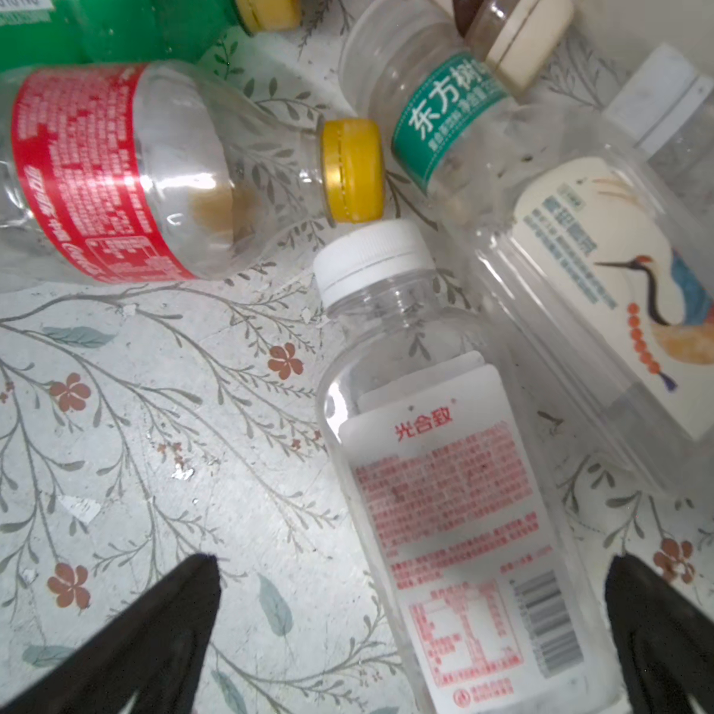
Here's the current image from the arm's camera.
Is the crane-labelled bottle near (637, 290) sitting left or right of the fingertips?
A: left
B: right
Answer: B
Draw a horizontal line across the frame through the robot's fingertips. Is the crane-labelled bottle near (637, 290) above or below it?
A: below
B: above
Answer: B
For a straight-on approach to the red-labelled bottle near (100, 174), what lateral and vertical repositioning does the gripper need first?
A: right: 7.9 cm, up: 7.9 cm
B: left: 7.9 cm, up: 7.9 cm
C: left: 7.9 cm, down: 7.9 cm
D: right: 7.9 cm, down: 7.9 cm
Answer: B
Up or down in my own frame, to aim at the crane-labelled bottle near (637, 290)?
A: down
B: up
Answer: B
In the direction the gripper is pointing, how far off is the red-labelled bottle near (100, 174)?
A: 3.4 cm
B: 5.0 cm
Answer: B
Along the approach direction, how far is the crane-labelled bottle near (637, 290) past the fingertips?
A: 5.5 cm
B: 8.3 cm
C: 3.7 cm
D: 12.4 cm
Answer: C
